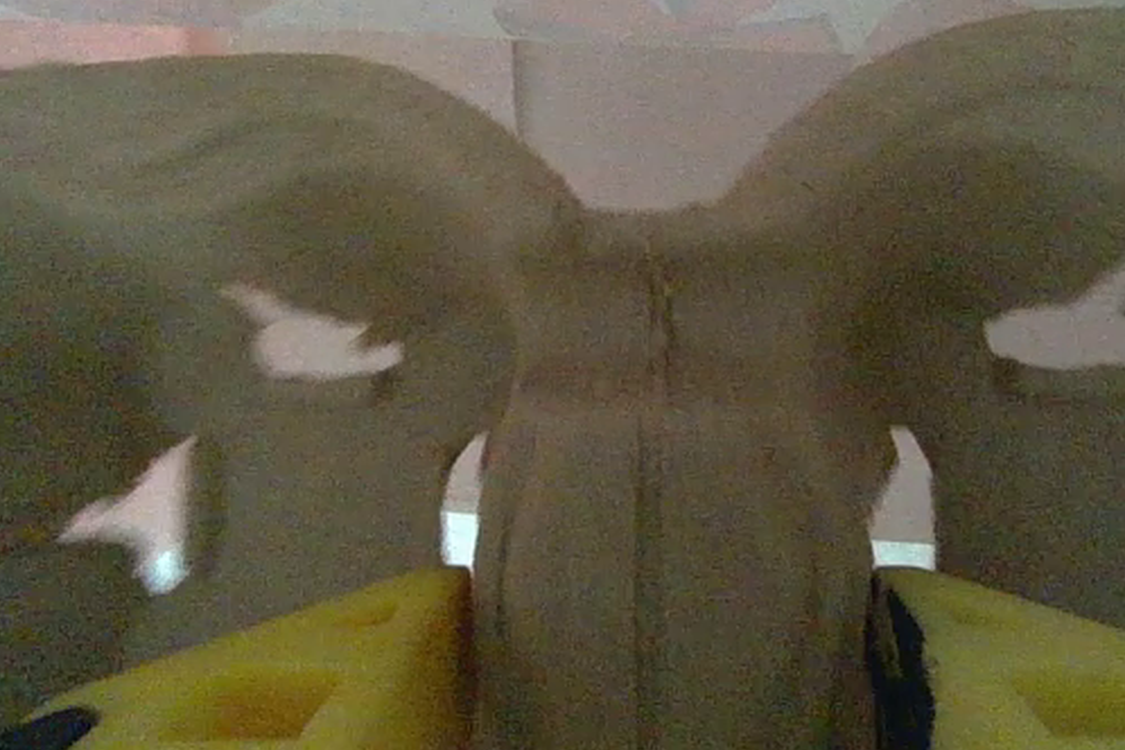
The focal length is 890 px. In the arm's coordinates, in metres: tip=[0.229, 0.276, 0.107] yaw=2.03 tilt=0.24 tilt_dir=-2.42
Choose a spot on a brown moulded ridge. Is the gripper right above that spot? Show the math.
Brown moulded ridge: pixel (665, 364)
Where the gripper would land: (667, 609)
Gap right in the image ≈ 0.001 m
Gap up in the image ≈ 0.031 m
Image right, in the arm's axes = (cos(yaw), sin(yaw)) = (cos(2.03), sin(2.03)) = (-0.443, 0.896)
Image up, in the arm's axes = (-sin(yaw), cos(yaw)) = (-0.896, -0.443)
Move = gap right · image right + gap up · image up = 0.001 · (-0.443, 0.896) + 0.031 · (-0.896, -0.443) = (-0.028, -0.013) m
Goal = tip + move = (0.229, 0.276) + (-0.028, -0.013) = (0.201, 0.263) m
Distance to move = √((-0.028)² + (-0.013)²) = 0.031 m
Lined up (within 0.02 m)? 0.031 ≥ 0.02, so no
